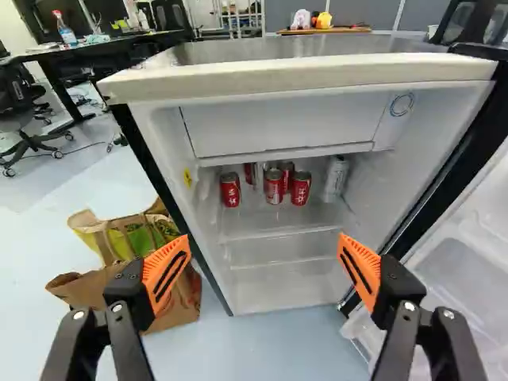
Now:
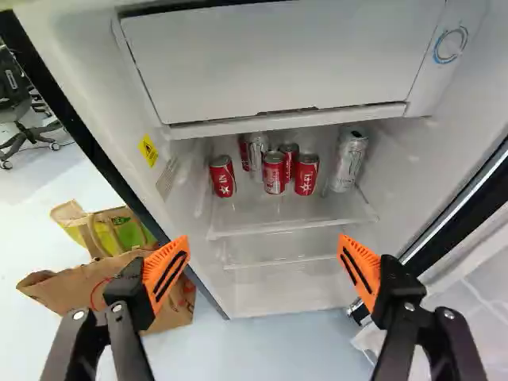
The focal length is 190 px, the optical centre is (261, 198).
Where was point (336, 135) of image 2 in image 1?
hidden
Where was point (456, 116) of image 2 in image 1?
[408, 152]
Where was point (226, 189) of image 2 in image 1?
[234, 200]
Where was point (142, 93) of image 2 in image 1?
[185, 137]
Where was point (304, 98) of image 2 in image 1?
[299, 139]
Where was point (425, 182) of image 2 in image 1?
[390, 197]
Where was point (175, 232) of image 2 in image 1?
[201, 236]
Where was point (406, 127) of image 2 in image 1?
[377, 155]
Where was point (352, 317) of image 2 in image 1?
[342, 312]
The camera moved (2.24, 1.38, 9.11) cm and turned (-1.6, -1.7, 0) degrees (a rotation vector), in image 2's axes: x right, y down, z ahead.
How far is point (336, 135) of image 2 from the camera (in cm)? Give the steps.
Same point in image 1: hidden, so can't triangulate
Depth ≈ 56.4 cm
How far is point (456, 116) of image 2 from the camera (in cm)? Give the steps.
Same point in image 1: (408, 152)
Lens distortion: too large to triangulate
Depth ≈ 23.9 cm
